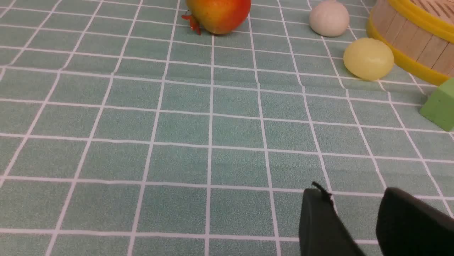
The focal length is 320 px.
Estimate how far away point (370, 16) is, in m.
0.447
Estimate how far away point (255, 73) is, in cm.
34.5
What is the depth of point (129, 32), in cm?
36.4
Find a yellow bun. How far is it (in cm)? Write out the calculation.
Location: (368, 58)
Endpoints: (346, 48), (391, 69)
Size in pixels = √((391 − 346)² + (69 − 48)²) = 50 px
Physical size ≈ 5.3 cm
Depth = focal length × physical size ÷ size in pixels = 320 × 5.3 ÷ 50 = 33.9 cm
